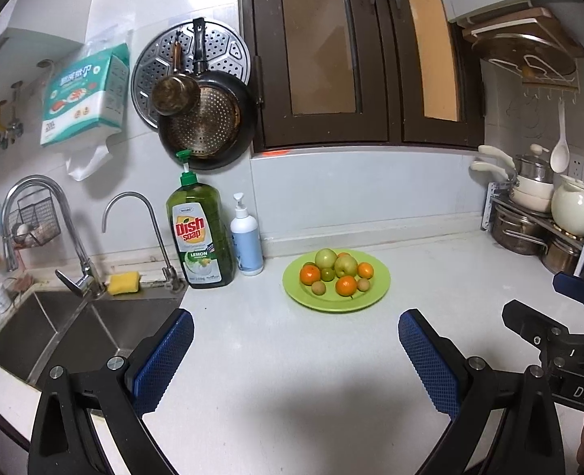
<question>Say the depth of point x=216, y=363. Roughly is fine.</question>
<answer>339 millimeters</answer>
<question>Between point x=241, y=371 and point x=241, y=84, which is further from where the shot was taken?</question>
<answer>point x=241, y=84</answer>
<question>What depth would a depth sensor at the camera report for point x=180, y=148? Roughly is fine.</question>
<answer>474 millimeters</answer>
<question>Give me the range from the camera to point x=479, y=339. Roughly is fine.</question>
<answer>304 millimeters</answer>
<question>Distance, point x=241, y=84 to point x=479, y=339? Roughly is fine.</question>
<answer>668 millimeters</answer>
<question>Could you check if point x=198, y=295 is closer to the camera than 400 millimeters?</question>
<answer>no</answer>
